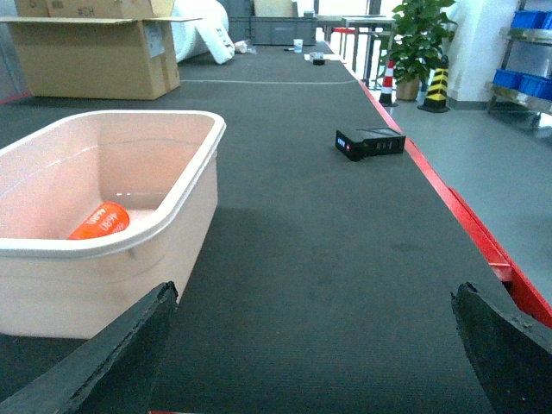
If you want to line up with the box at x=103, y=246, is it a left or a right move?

left

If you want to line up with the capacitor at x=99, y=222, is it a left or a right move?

left

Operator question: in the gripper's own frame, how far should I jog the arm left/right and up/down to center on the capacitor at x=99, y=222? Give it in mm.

262 mm left / 173 mm down

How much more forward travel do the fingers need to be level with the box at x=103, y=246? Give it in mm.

~114 mm

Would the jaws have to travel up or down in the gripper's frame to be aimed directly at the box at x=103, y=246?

down

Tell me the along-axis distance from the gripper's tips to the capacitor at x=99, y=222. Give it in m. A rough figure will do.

~0.32 m

